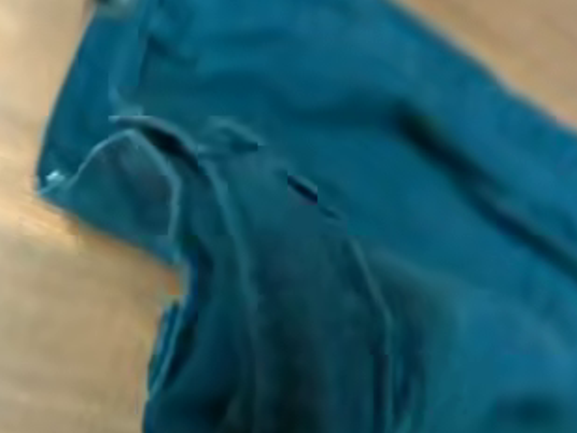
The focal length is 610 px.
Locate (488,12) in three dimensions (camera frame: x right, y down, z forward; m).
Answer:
(0.140, -0.144, 0.432)

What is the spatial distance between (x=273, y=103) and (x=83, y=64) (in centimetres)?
10.8

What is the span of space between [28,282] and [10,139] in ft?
0.227

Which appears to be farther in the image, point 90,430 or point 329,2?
point 329,2

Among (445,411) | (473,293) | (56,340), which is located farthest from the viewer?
(473,293)

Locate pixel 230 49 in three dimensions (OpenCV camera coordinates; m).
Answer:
(-0.033, -0.093, 0.337)

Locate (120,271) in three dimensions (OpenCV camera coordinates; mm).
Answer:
(-84, 28, 300)

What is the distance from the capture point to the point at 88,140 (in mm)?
297

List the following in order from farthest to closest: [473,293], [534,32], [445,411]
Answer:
1. [534,32]
2. [473,293]
3. [445,411]

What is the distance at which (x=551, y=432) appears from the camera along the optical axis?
0.397m

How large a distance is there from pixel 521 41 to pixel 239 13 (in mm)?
222

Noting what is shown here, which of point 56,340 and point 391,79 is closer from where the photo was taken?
point 56,340

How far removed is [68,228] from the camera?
291 mm

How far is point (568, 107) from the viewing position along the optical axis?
45.8cm

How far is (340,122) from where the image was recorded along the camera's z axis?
14.61 inches

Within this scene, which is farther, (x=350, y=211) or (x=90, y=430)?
(x=350, y=211)

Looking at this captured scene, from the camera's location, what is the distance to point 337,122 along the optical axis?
0.370m

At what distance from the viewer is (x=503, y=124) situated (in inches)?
16.48

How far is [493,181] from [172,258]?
227mm

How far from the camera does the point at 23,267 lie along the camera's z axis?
0.279 metres

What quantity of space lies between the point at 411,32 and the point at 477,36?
60mm

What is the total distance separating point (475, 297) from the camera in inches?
14.90

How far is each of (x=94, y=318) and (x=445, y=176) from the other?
23.7 centimetres
